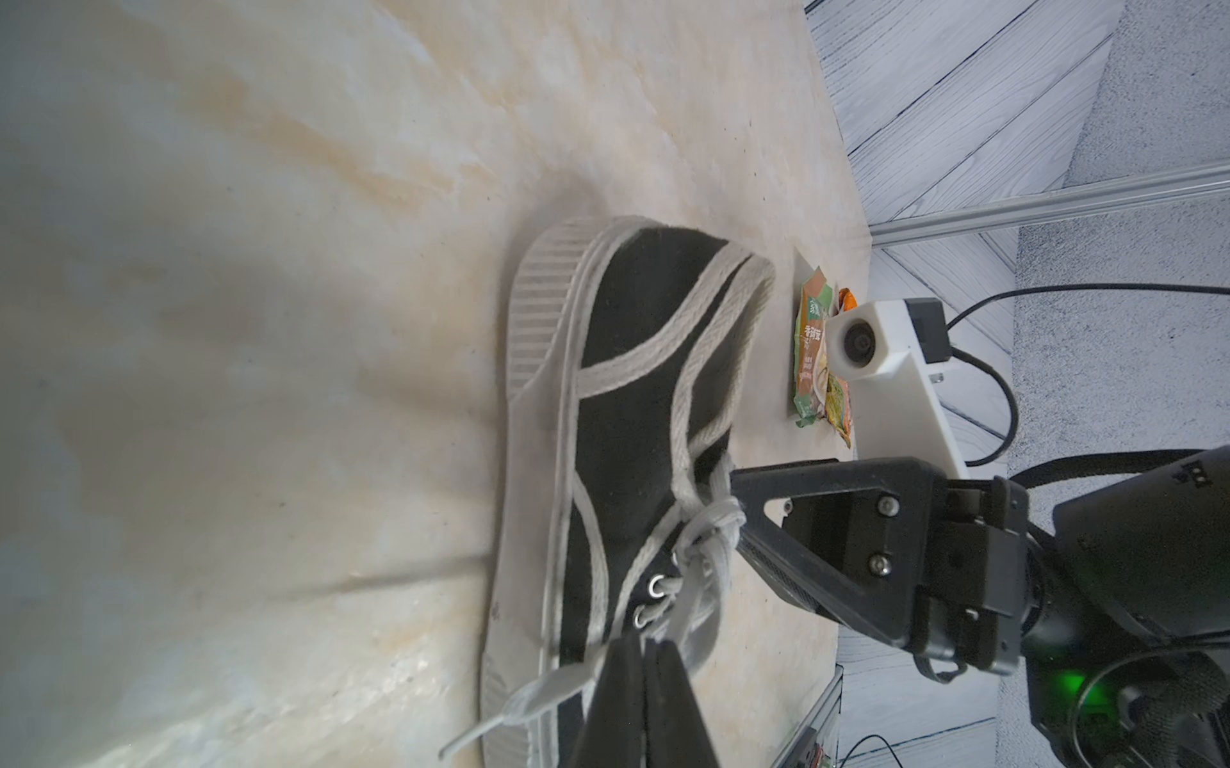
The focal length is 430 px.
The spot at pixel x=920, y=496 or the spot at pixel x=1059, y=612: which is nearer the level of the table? spot at pixel x=920, y=496
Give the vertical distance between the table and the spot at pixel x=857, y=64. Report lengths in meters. 0.026
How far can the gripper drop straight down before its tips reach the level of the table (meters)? 0.078
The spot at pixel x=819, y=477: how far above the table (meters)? 0.093
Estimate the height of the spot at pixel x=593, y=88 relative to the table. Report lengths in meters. 0.000
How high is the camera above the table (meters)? 0.132
